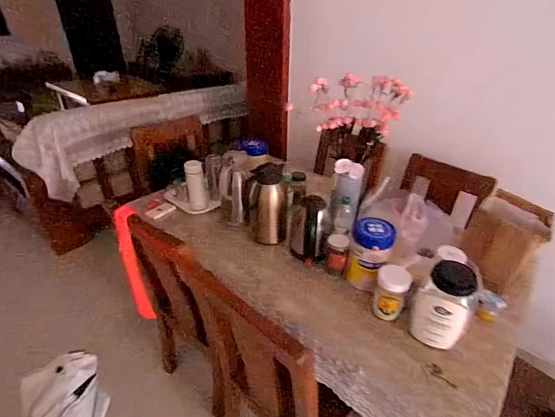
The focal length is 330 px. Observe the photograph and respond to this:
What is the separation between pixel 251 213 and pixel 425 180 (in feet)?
2.44

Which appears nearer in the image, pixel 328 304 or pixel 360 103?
pixel 328 304

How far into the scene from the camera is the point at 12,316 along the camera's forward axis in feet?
3.05

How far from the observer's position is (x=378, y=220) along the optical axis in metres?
0.96

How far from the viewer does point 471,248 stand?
1052mm

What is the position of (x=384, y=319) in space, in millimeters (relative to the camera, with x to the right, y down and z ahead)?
(311, 323, 922)

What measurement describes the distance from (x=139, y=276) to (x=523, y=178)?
55.10 inches

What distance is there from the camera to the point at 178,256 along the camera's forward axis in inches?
46.51

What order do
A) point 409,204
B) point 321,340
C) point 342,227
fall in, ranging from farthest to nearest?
point 342,227 → point 409,204 → point 321,340

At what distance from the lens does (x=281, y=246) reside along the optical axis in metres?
1.25

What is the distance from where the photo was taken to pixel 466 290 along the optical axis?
786mm

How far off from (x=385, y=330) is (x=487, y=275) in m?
0.40

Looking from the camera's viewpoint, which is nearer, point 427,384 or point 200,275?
point 427,384

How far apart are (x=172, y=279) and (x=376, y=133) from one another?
900 mm

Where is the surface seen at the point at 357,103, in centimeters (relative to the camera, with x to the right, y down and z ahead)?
(29.7, -38.3, 122.4)

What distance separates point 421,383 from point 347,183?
66.9 cm

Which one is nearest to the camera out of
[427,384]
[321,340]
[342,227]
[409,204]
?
[427,384]

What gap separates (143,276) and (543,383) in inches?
54.73

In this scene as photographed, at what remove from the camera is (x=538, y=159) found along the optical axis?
3.397 ft

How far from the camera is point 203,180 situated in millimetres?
1402

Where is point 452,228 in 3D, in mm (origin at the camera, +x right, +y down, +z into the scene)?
(648, 72, 1168)

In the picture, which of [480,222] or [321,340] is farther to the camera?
[480,222]

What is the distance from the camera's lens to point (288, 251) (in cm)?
121.2
